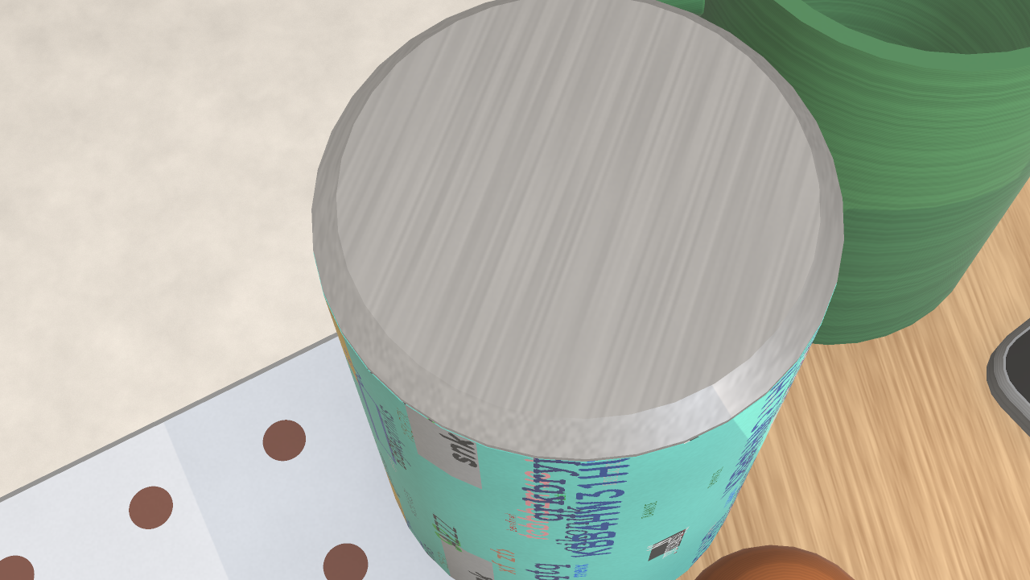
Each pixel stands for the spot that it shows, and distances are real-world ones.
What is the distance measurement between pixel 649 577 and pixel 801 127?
0.098 metres

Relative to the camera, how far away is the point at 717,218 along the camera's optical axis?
0.177 metres

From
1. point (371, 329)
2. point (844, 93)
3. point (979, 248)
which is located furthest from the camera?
point (979, 248)

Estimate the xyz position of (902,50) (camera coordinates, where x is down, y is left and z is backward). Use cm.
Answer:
(-3.6, -5.7, -19.5)

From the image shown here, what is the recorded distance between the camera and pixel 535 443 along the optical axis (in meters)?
0.167

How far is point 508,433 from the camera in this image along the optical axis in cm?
16.7

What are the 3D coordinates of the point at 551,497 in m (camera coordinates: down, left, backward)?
(0.029, -0.005, -0.184)

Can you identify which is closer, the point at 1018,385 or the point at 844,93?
the point at 844,93

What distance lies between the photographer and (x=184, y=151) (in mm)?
1196

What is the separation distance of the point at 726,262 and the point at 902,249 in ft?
0.278

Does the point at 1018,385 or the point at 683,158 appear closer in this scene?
the point at 683,158

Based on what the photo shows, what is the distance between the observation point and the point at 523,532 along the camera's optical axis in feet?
0.668

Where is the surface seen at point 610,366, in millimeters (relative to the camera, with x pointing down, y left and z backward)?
(10, -12, -168)

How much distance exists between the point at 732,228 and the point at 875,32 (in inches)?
5.64

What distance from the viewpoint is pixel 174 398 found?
3.591ft

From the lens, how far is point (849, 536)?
0.270 meters

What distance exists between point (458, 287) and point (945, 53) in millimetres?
82

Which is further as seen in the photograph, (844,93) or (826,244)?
(844,93)

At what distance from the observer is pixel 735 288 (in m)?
0.173

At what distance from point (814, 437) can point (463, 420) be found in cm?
13.2

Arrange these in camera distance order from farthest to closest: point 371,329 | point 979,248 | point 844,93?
1. point 979,248
2. point 844,93
3. point 371,329

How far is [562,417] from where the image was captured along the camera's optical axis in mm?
166

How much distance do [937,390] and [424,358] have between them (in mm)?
154
